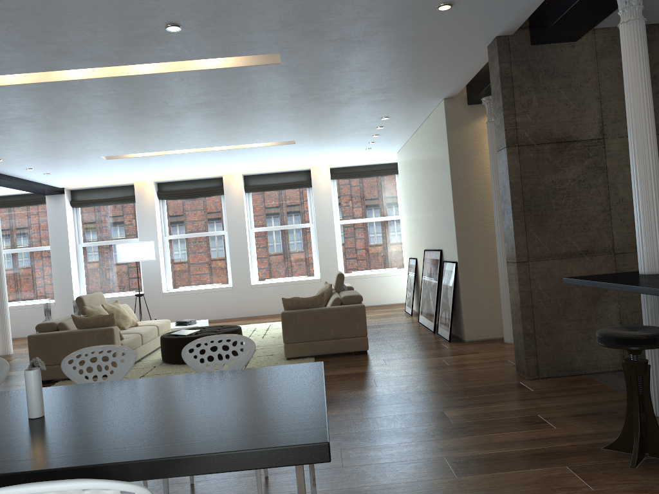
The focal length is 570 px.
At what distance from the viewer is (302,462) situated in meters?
1.65

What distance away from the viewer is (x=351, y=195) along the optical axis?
1235cm

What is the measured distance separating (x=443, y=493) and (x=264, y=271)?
9588 millimetres

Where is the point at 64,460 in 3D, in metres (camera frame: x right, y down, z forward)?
(-0.79, 0.63, 1.69)

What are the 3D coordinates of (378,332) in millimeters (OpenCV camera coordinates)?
(713, 1250, 8369)

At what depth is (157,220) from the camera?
11.9 meters

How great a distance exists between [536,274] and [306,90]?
9.95 feet

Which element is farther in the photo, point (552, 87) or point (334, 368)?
point (334, 368)

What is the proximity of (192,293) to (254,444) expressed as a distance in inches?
415

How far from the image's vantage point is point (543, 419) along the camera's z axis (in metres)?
3.88

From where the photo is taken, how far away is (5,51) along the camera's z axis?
434 centimetres

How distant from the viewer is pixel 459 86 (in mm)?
6504

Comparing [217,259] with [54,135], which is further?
[217,259]

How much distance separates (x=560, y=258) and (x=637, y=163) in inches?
54.0

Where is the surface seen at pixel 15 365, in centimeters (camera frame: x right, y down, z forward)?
(-454, 171, 823)

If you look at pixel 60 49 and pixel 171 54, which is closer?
pixel 60 49

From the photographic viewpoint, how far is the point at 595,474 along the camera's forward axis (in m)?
2.96

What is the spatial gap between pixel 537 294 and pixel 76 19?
13.7 feet

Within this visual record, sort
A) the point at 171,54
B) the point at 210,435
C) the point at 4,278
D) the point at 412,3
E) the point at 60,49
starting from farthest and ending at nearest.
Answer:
the point at 4,278 > the point at 171,54 > the point at 60,49 > the point at 412,3 > the point at 210,435

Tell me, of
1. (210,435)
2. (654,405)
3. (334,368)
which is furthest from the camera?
(334,368)

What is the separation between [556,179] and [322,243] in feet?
24.0

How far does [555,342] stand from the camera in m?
4.95

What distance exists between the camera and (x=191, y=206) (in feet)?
40.2
